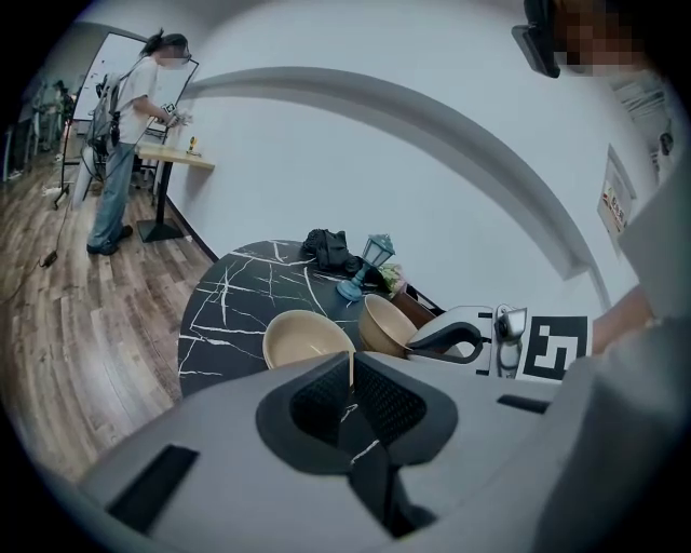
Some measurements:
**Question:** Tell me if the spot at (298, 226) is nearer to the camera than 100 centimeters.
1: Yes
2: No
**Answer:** 1: Yes

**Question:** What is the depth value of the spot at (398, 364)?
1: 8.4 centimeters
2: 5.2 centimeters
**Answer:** 1: 8.4 centimeters

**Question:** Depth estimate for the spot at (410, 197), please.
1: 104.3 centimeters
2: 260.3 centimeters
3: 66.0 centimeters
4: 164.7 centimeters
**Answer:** 3: 66.0 centimeters

